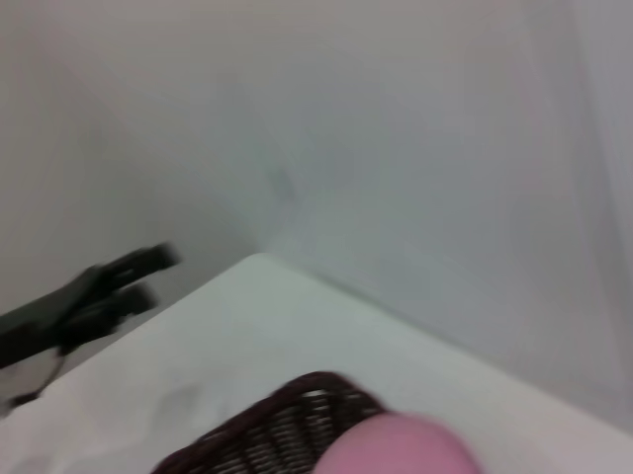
Between the point at (80, 216) and the point at (564, 69), the one lying at greater depth is the point at (80, 216).
Between the point at (324, 162) and the point at (524, 400), the one lying at greater depth is the point at (324, 162).
Between the point at (324, 327) and the point at (402, 186), the one lying at greater depth is the point at (324, 327).
From the viewpoint of this photo, the point at (506, 377) is 0.579 m away.
The 3D distance between the point at (324, 162) and the point at (564, 69) comes to 0.320 m.
Measured in 3D, the distance from the point at (524, 400) to the point at (506, 377) is 0.034 m.
